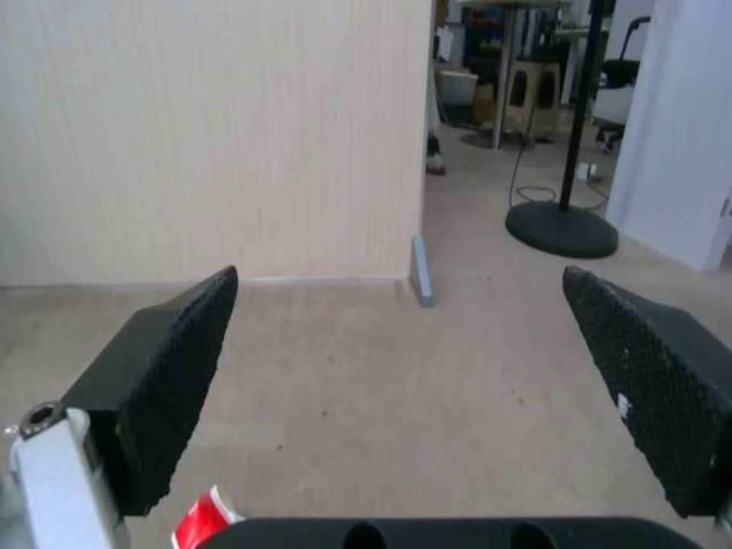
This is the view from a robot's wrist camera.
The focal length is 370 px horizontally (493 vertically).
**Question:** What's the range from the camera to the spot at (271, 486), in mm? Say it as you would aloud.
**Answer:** five hundred seventy-nine millimetres

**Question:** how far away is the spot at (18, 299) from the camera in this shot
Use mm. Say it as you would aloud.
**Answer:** nine hundred eighty-six millimetres

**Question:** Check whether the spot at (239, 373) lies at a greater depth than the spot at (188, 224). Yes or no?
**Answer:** no

